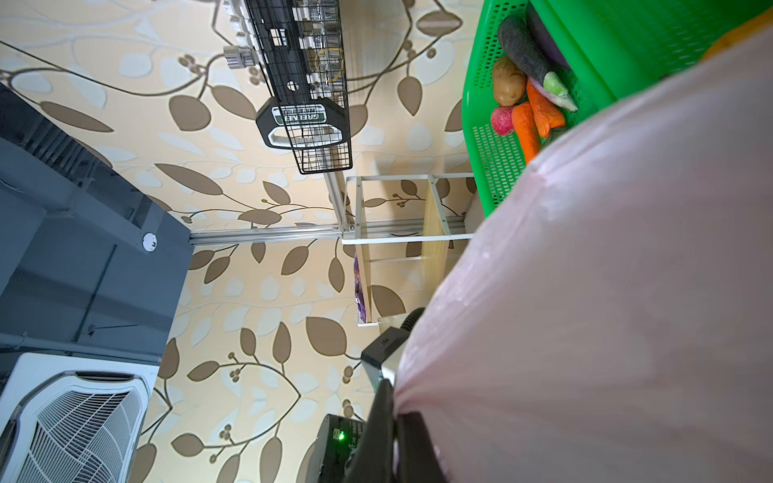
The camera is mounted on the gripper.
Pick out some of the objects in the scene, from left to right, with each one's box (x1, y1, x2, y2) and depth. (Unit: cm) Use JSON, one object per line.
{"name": "black wire basket", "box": [244, 0, 352, 174], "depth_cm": 30.9}
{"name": "green plastic basket", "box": [462, 0, 773, 216], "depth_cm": 20.9}
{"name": "pink radish", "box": [491, 106, 515, 136], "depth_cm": 48.7}
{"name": "brown potato", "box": [492, 55, 526, 106], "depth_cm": 42.9}
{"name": "eggplant", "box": [498, 15, 568, 96], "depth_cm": 38.7}
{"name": "orange carrot", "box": [512, 102, 541, 164], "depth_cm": 44.3}
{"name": "eggplant", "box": [526, 2, 570, 68], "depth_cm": 36.8}
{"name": "orange carrot", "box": [527, 79, 566, 138], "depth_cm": 38.2}

